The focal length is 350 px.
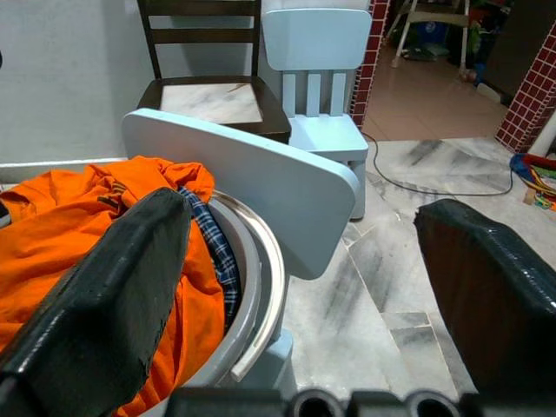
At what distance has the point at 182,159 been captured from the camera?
52.5 cm

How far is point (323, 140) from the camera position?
1173 mm

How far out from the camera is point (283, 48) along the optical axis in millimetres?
1180

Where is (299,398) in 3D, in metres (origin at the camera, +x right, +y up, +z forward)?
(0.003, -0.029, 0.053)

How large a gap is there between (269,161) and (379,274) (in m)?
0.783

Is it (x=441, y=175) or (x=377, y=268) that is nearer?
(x=377, y=268)

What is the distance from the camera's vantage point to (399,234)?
1.253 meters

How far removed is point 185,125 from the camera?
496 millimetres

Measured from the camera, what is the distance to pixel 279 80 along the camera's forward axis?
49.45 inches

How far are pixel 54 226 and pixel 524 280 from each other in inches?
16.27

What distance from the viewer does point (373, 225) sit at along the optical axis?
1282mm

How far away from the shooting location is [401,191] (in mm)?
1439

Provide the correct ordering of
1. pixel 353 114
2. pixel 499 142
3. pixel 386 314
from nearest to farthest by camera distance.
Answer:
pixel 386 314
pixel 353 114
pixel 499 142

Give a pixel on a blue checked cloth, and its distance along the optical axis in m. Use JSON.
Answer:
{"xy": [213, 252], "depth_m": 0.437}

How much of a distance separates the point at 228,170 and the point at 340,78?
0.908m

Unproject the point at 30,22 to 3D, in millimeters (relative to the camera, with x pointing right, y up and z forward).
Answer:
(-739, 542, 1060)

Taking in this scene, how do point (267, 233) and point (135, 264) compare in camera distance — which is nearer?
point (135, 264)

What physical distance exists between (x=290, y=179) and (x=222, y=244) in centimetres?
12.1
